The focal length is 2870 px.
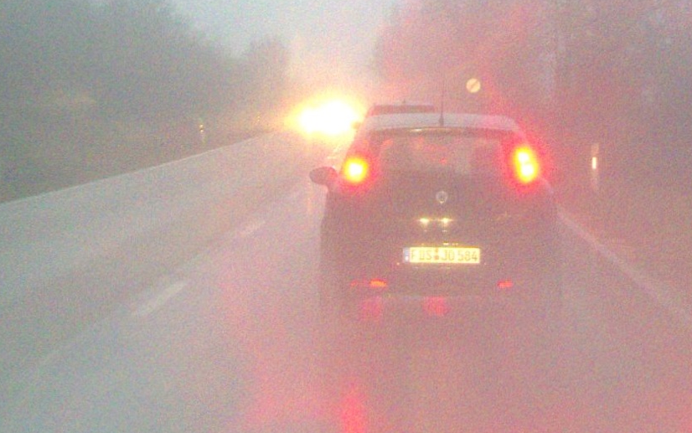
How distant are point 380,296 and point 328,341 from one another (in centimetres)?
44

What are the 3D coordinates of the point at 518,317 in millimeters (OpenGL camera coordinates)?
(1113, -649, -18532)

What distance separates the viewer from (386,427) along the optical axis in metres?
18.6

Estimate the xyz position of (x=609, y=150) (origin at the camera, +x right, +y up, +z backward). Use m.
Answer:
(4.21, 1.05, -45.71)

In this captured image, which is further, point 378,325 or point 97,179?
point 97,179

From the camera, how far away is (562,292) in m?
18.6

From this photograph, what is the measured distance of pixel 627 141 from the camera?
45.8 m

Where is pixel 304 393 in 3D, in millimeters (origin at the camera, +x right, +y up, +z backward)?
(-266, -1134, -18602)

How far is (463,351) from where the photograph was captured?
18.6 m

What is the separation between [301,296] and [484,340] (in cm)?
124

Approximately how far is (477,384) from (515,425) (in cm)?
36

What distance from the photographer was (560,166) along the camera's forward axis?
1877cm

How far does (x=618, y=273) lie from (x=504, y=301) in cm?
76

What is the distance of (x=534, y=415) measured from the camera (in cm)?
1856

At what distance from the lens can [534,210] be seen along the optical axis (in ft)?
60.8

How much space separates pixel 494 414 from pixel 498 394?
5.2 inches

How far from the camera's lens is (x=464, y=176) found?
1859 cm

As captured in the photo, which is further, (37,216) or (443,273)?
(37,216)

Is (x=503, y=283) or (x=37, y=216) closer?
(x=503, y=283)

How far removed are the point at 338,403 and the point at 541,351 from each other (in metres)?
1.36

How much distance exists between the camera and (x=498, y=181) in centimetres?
1861
